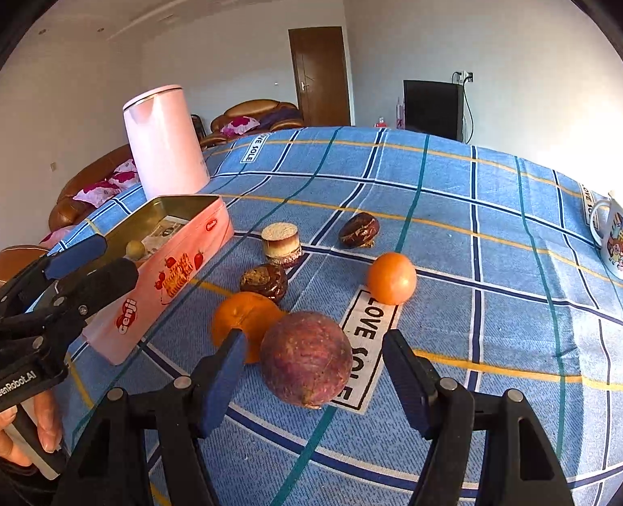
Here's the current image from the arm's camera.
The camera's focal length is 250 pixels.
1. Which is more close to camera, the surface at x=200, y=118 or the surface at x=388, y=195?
surface at x=388, y=195
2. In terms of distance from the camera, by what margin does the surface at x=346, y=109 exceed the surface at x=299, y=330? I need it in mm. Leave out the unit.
3749
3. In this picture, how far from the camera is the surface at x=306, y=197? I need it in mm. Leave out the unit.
323
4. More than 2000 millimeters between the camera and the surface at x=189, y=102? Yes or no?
yes
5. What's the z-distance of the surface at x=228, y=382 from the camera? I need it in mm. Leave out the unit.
82
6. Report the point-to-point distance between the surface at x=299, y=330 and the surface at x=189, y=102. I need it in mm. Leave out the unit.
4604
